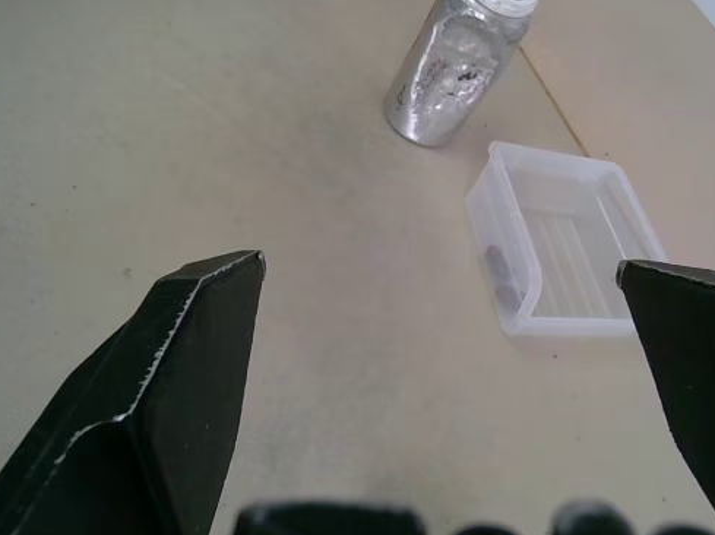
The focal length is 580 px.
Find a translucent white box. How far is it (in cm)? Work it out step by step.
Pixel: (556, 217)
Opposite edges: (476, 238), (658, 243)
Size in the image = sqrt((658 - 476)^2 + (243 - 238)^2) = 182 px
Physical size: about 10.5 cm
Depth = focal length * physical size / size in the image = 580 * 10.5 / 182 = 33.5 cm
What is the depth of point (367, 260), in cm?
29.1
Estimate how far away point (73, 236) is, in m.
0.236
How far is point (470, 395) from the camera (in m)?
0.268
